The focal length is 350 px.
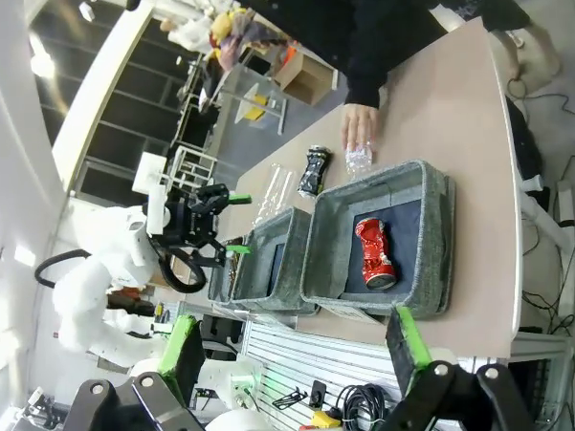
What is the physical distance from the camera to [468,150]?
0.499 m

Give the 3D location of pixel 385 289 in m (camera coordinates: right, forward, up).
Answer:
(0.167, 0.572, -0.125)

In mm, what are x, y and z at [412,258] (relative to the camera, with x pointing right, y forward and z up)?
(204, 539, -69)

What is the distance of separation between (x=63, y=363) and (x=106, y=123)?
4.264 m

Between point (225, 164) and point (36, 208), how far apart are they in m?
2.735

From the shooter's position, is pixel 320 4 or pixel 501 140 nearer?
pixel 501 140

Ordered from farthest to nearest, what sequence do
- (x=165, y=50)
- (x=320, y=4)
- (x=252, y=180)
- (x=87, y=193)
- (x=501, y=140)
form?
(x=165, y=50) → (x=87, y=193) → (x=252, y=180) → (x=320, y=4) → (x=501, y=140)

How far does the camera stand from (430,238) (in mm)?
454

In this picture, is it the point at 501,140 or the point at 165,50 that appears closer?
the point at 501,140

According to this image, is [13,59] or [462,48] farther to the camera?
[13,59]

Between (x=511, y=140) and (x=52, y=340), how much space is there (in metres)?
6.144

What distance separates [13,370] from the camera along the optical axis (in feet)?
10.725

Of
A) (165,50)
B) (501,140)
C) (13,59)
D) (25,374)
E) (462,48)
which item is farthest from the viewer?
(165,50)

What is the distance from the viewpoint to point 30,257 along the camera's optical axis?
3.821 m

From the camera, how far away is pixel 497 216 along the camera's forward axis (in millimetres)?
424

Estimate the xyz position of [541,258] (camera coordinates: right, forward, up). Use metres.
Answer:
(0.793, 0.880, -0.128)

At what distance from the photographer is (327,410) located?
75.9 cm

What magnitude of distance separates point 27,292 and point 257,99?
4.068 meters

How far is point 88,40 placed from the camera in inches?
201.57

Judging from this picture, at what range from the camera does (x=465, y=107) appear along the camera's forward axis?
1.704 feet

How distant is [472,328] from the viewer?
0.410 meters

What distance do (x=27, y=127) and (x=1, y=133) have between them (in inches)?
25.05

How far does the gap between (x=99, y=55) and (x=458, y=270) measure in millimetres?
6931
